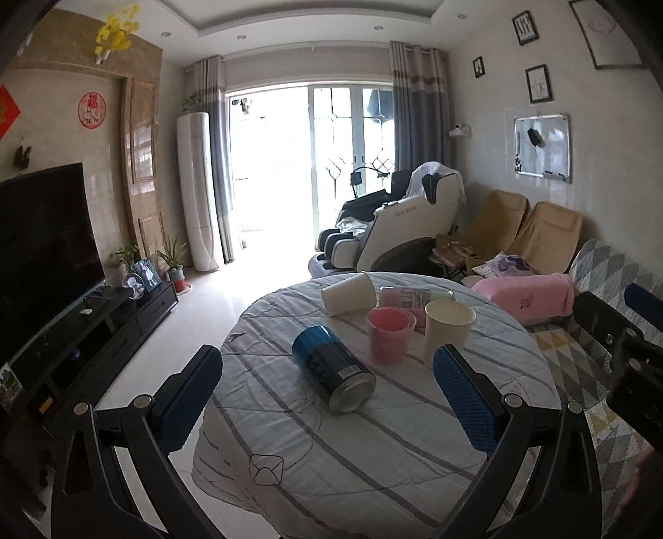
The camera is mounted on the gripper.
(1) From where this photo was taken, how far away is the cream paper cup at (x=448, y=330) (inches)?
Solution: 11.2 inches
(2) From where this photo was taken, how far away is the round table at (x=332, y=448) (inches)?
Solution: 8.8 inches
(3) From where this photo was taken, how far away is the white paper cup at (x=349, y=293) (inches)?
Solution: 17.8 inches
